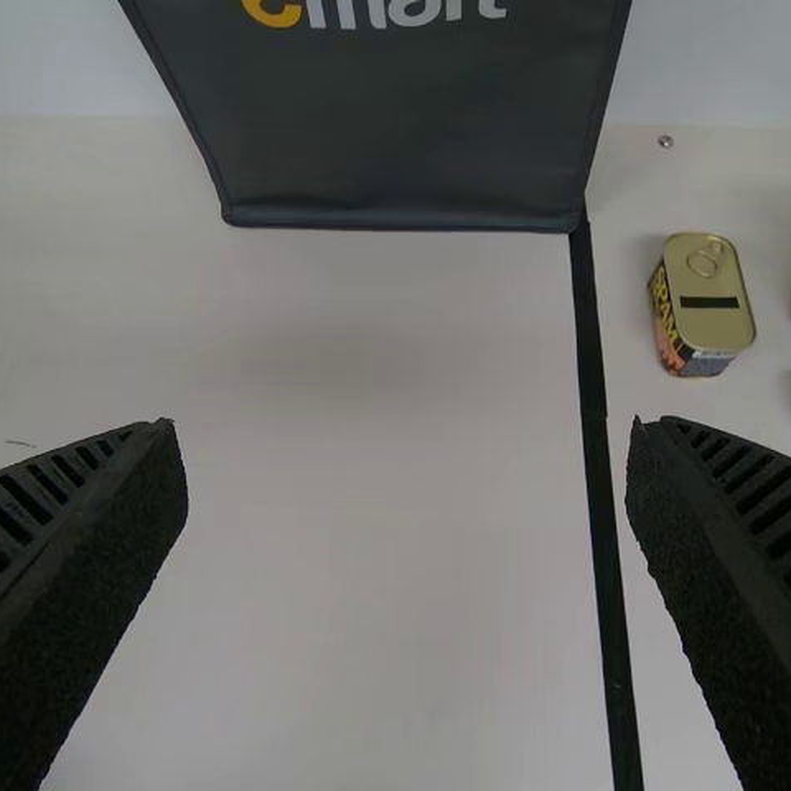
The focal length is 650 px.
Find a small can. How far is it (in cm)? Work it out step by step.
Location: (702, 312)
Endpoints: (692, 233), (710, 374)
Apparent size = √((710 − 692)² + (374 − 233)²) = 142 px
Actual size ≈ 10.7 cm
Depth = focal length × actual size / apparent size = 650 × 10.7 / 142 = 49.0 cm
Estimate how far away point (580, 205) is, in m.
0.527
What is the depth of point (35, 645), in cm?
7.1
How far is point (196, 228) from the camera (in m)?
0.539
